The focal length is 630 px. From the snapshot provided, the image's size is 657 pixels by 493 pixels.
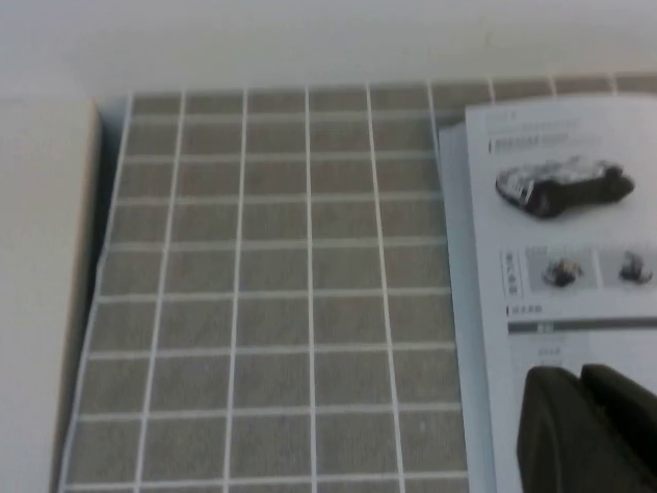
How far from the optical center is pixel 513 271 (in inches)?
16.20

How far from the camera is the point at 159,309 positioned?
16.65 inches

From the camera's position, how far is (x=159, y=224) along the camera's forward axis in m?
0.458

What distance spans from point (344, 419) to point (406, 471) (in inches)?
1.86

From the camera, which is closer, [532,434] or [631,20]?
[532,434]

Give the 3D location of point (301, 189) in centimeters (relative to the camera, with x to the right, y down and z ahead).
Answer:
(-2.0, -4.3, 47.5)

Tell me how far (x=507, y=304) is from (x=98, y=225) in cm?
30.5

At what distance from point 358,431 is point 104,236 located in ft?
0.789

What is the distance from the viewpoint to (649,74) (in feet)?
1.763

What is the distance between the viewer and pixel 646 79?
1.755 ft

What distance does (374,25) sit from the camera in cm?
47.0

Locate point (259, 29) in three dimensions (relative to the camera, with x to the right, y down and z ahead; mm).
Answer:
(-51, -160, 467)

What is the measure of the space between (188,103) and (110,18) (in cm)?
9.2

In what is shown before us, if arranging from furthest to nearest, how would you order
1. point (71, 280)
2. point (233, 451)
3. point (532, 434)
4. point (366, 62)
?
point (366, 62) → point (71, 280) → point (233, 451) → point (532, 434)

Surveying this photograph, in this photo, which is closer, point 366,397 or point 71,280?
point 366,397

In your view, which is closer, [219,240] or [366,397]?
[366,397]

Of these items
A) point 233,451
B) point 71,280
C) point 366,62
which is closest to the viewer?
point 233,451

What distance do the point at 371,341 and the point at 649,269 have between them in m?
0.179

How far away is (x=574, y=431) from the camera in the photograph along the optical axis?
8.7 cm

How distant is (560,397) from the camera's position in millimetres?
96

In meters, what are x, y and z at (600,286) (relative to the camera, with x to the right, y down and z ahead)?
(0.169, 0.025, 0.394)

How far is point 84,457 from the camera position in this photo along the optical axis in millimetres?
374

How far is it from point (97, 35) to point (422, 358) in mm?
328
